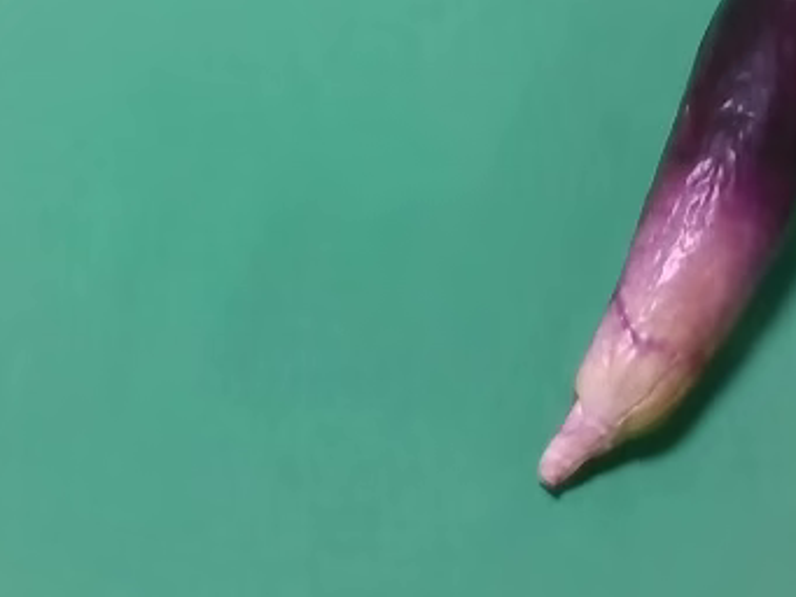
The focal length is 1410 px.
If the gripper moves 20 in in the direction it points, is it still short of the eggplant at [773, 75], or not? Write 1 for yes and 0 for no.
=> 0
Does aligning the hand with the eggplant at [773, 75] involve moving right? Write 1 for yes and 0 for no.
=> 1
